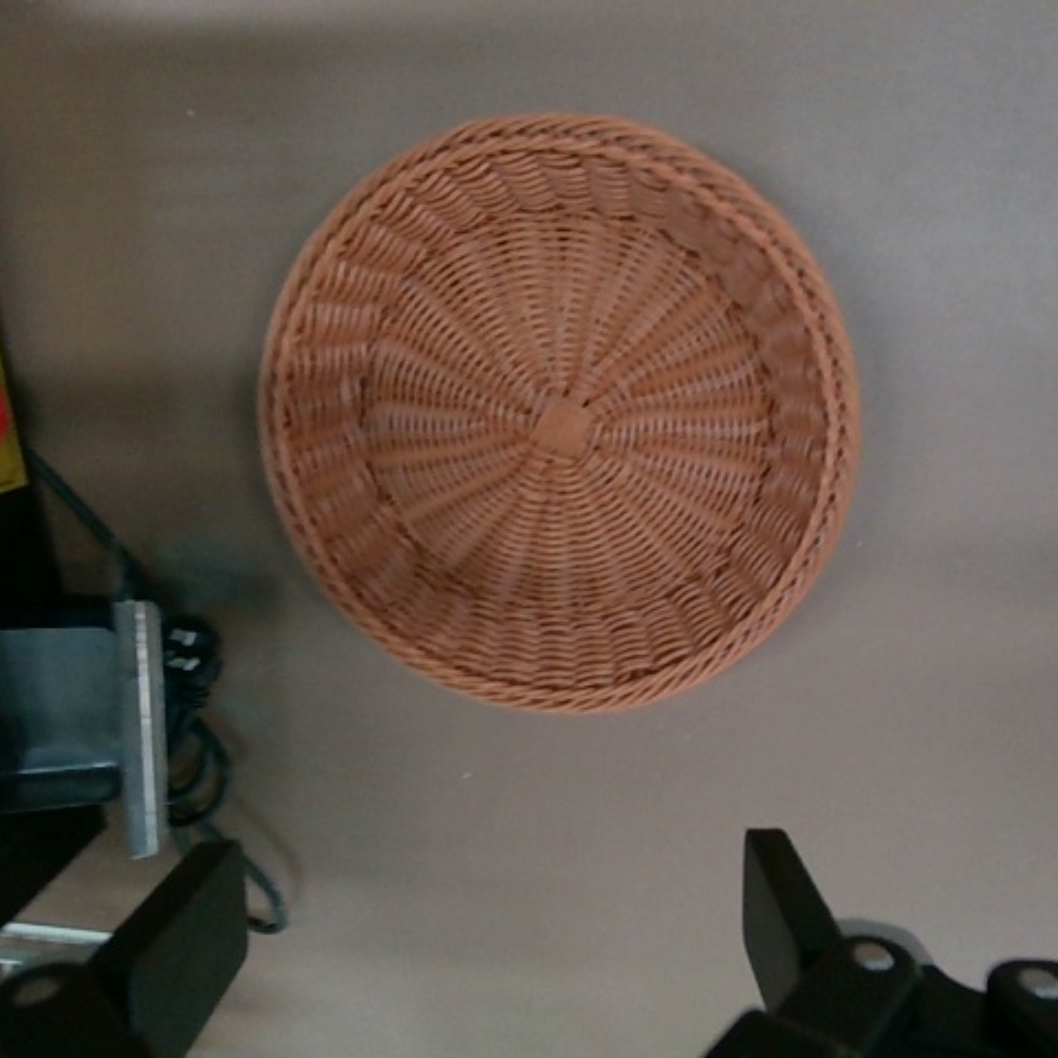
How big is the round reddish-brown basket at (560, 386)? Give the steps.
Real size ≈ 28.9 cm
Edge pixels: (558, 115), (558, 710)
Size in the image = 710 - 115 = 595 px
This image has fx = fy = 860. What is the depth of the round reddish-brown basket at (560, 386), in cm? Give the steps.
Depth = focal length * real size / size in the image = 860 * 28.9 / 595 = 41.8 cm
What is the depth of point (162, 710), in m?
0.454
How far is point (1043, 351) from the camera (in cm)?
44.4
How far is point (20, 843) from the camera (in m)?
0.472
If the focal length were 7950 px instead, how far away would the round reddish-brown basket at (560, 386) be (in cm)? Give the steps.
Depth = focal length * real size / size in the image = 7950 * 28.9 / 595 = 386.1 cm
